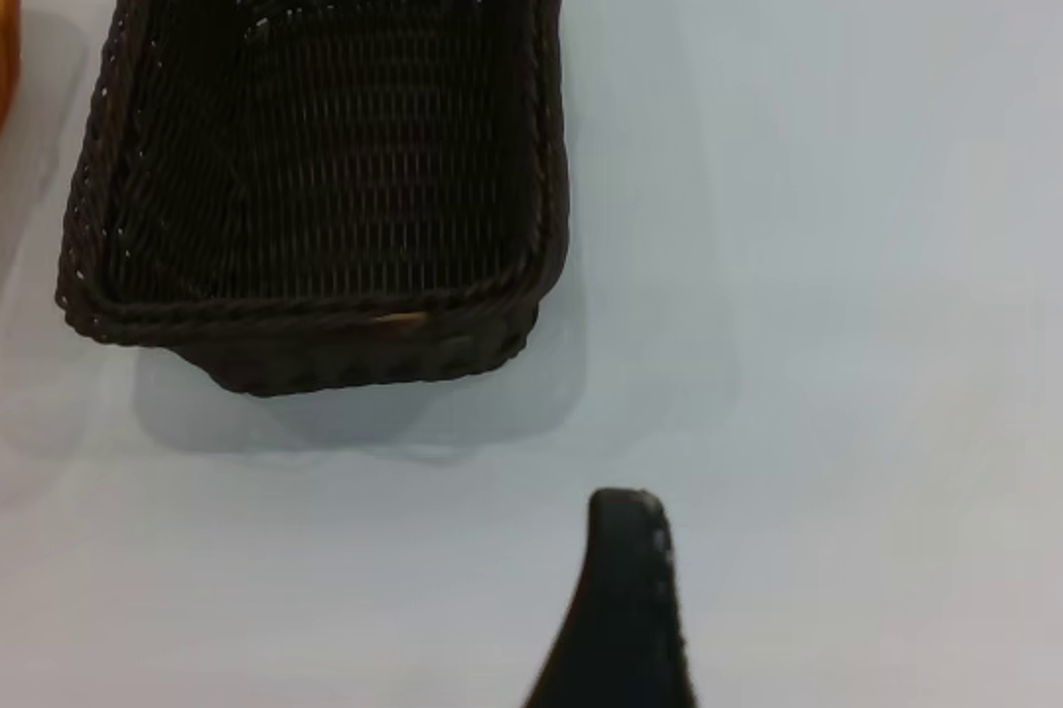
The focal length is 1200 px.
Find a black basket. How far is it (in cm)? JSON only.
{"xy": [336, 97], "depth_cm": 59.0}
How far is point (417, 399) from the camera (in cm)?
50.9
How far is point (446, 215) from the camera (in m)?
0.547
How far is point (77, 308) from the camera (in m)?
0.432
